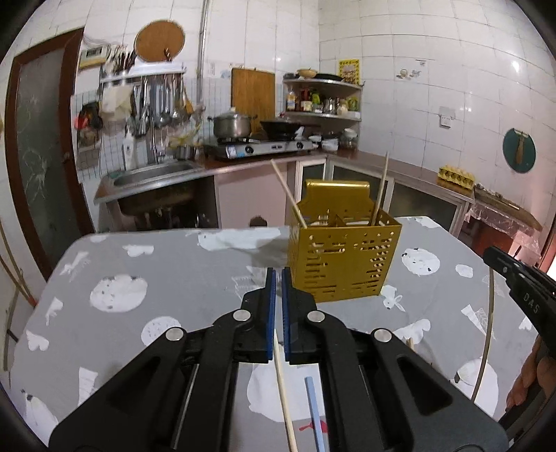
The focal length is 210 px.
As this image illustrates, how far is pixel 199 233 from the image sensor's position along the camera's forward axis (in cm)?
45.8

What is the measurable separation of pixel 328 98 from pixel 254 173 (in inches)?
44.25

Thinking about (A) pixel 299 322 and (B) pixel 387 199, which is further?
(B) pixel 387 199

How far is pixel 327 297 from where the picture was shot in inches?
12.06

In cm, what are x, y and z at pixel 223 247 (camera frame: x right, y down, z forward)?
(-10.9, 5.1, 42.1)

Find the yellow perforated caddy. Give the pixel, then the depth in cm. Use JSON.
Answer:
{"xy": [342, 261], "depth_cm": 27.9}

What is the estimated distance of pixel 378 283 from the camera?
0.308 m

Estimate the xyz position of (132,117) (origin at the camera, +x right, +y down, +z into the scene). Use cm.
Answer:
(-93.0, -66.8, 102.5)

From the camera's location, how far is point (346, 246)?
0.268 m

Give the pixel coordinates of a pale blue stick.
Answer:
(315,407)

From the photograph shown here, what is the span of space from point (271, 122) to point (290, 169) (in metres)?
0.368

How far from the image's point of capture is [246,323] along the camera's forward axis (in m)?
0.074

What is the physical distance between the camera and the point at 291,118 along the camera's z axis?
73.29 inches

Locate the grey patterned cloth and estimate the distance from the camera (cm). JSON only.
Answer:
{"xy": [181, 275], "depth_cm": 34.2}

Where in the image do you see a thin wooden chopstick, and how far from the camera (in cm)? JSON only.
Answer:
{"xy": [283, 389], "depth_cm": 18.3}

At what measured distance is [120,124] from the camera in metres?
1.008

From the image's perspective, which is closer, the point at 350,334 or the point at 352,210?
the point at 350,334

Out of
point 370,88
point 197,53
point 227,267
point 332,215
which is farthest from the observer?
point 370,88

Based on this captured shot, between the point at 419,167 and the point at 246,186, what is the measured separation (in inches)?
55.60

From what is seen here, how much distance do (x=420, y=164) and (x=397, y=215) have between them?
0.632 metres

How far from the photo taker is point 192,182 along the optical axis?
1.068 metres
